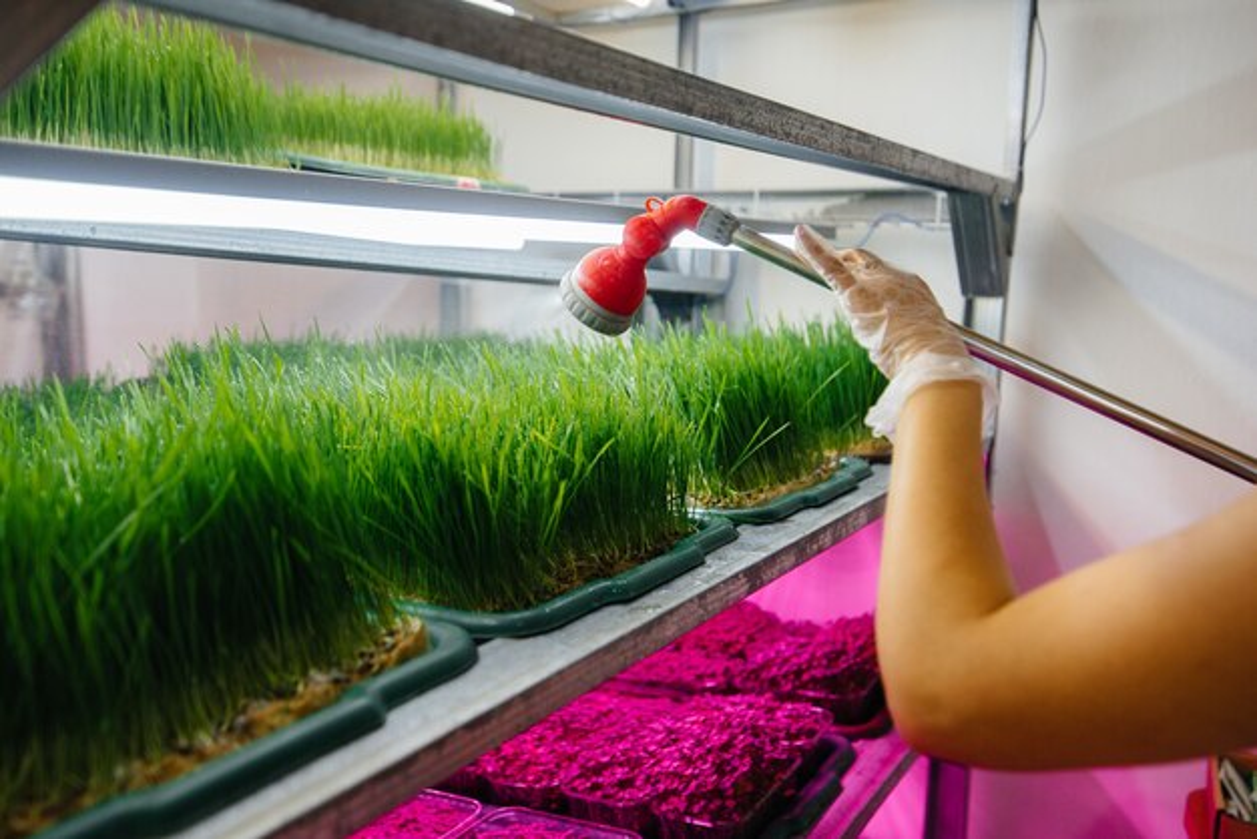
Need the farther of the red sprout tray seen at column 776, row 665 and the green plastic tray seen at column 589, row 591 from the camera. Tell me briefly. The red sprout tray, by depth.
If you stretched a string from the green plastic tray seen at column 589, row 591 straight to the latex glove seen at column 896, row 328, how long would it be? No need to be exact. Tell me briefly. I get 32 cm.
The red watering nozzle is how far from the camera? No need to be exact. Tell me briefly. Roughly 118 cm from the viewpoint.
